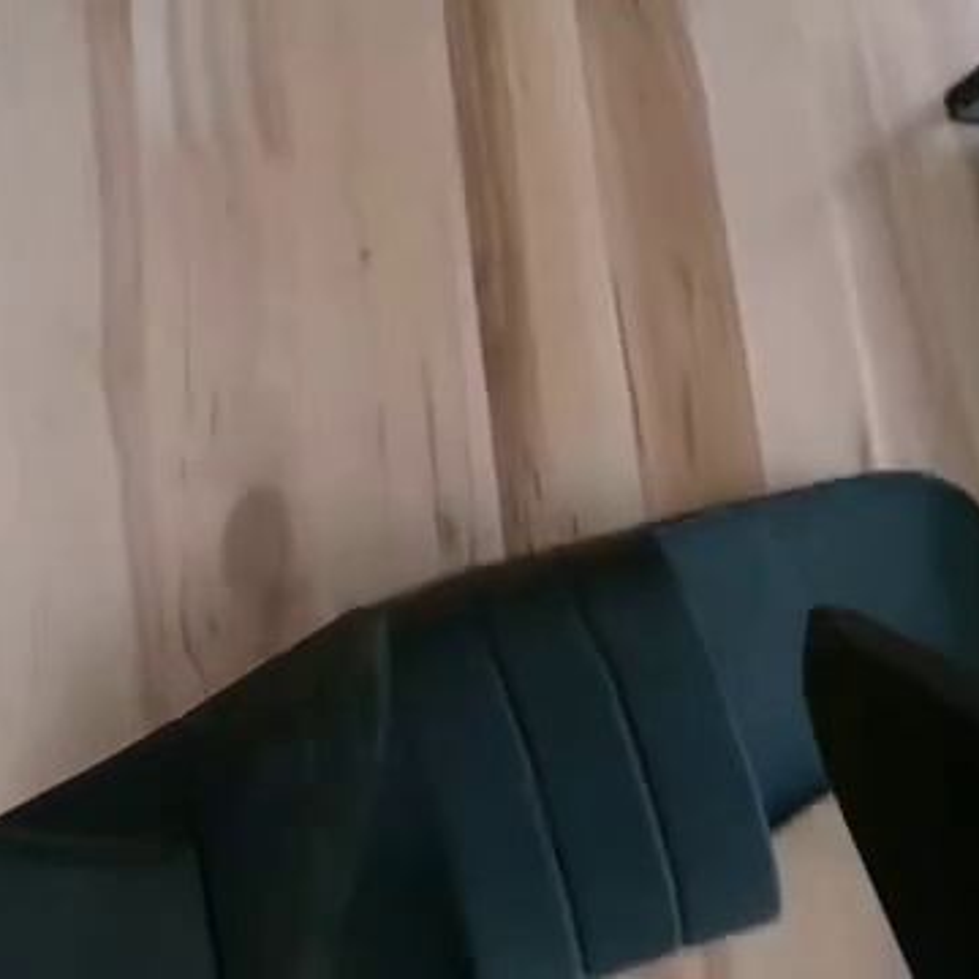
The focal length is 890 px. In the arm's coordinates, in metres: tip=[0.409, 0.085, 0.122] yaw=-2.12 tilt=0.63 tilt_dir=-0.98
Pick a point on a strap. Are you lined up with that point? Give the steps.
Strap: pixel (553, 735)
Going straight down, the gripper lands at: (460, 657)
Gap right in the picture ≈ 0.021 m
Gap up in the picture ≈ -0.017 m
Picture right, in the arm's axes = (cos(yaw), sin(yaw)) = (cos(-2.12), sin(-2.12)) = (-0.522, -0.853)
Picture up, in the arm's axes = (-sin(yaw), cos(yaw)) = (0.853, -0.522)
Move = gap right × picture right + gap up × picture up = 0.021 × (-0.522, -0.853) + (-0.017) × (0.853, -0.522) = (-0.025, -0.009) m
Target = tip + move = (0.409, 0.085) + (-0.025, -0.009) = (0.384, 0.076) m
Distance to move = √((-0.025)² + (-0.009)²) = 0.027 m
Lined up (within 0.02 m)? 0.027 ≥ 0.02, so no
